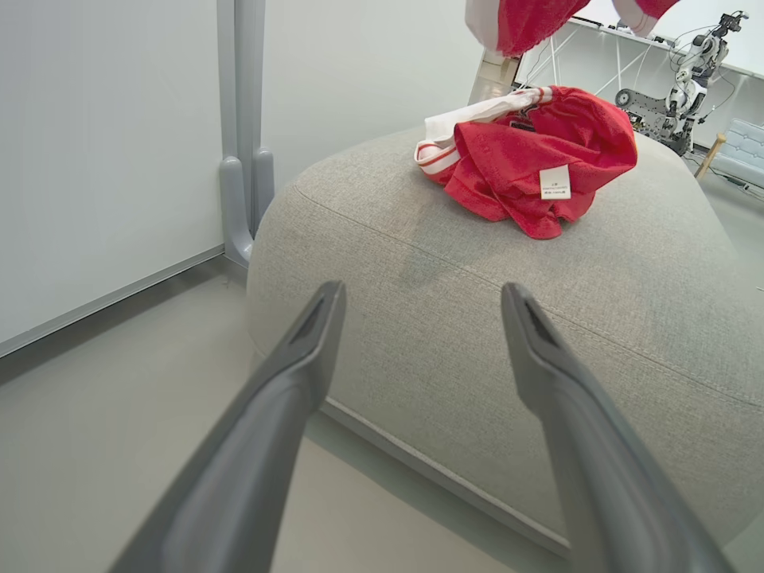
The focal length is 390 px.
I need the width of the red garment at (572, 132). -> The red garment at (572, 132): about 153mm.
